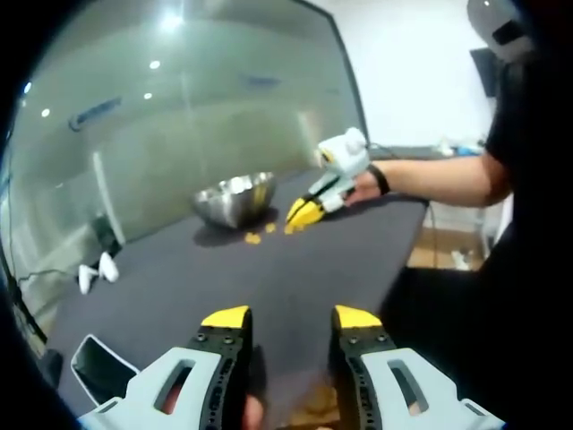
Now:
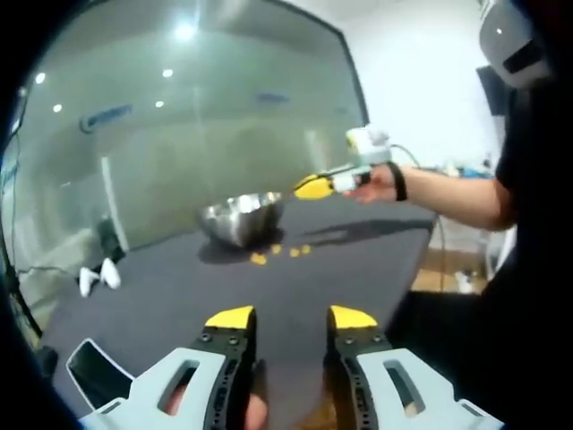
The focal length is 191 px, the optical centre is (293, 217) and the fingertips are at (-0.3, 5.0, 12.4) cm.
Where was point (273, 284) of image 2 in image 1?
[268, 263]
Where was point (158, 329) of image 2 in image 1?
[158, 319]
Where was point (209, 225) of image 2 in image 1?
[202, 208]
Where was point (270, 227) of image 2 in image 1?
[263, 207]
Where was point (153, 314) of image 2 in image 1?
[152, 305]
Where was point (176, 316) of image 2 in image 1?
[175, 305]
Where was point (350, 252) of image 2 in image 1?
[344, 228]
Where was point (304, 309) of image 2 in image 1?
[301, 288]
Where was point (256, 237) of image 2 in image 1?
[249, 217]
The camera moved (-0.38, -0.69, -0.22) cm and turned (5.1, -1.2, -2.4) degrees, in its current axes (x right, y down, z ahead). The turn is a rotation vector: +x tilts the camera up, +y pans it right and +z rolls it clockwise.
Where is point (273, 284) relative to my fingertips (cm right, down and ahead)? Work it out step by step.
Match in image 1: (268, 263)
Lens distortion: small
With the camera's turn undone = (268, 263) rotated by (-5.1, 1.2, 2.4) degrees = (269, 280)
Disparity in x = 269 − 273 = -4 px, too small to triangulate
Depth ≈ 24.9 cm
Right of the camera ≈ -2.7 cm
Down from the camera ≈ 9.1 cm
From the fingertips = (right, down, depth) − fingertips = (-2.7, 9.1, 24.9) − (-0.3, 5.0, 12.4) = (-2.4, 4.1, 12.5) cm
Would the fingertips close on that exact spot? no
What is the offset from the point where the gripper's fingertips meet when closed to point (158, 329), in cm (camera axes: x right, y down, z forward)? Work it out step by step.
Match in image 1: (158, 319)
Lens distortion: too large to triangulate
Depth ≈ 16.4 cm
Right of the camera ≈ -17.0 cm
Down from the camera ≈ 14.1 cm
From the fingertips = (right, down, depth) − fingertips = (-17.0, 14.1, 16.4) − (-0.3, 5.0, 12.4) = (-16.7, 9.1, 4.0) cm
Would the fingertips close on that exact spot? no
